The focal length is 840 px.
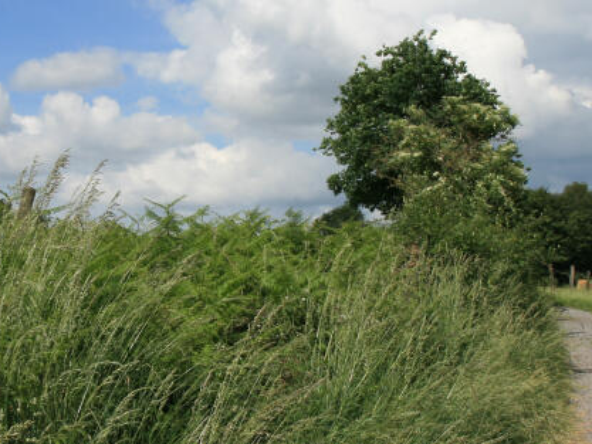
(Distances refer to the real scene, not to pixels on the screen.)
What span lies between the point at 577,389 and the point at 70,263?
9801mm

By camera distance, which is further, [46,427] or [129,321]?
[129,321]

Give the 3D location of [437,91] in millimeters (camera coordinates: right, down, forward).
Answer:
(6421, -6007, 38864)

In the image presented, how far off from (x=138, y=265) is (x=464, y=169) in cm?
1628

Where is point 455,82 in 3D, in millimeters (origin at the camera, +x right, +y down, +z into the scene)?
(7193, -6394, 38891)

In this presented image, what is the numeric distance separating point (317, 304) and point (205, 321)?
237cm

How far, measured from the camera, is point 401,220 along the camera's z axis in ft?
46.9

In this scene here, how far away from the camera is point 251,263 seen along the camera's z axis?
689cm

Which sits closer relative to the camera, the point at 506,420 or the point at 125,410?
the point at 125,410

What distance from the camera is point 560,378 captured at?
481 inches

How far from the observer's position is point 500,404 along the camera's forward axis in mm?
7347

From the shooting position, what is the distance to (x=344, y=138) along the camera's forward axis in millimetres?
40459

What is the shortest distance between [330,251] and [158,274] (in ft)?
13.5

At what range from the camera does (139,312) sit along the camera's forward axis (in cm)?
457

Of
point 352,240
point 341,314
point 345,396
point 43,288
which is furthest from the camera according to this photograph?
point 352,240

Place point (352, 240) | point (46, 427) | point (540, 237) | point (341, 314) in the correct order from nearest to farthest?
point (46, 427) < point (341, 314) < point (352, 240) < point (540, 237)

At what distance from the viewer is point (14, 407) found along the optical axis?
370 cm

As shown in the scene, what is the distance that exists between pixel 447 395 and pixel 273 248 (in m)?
2.13

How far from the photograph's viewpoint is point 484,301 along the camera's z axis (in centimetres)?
1085

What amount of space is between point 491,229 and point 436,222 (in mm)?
1244

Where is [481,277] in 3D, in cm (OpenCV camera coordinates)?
(274, 82, 1282)

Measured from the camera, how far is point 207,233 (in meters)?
7.51

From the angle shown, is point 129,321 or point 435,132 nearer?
point 129,321
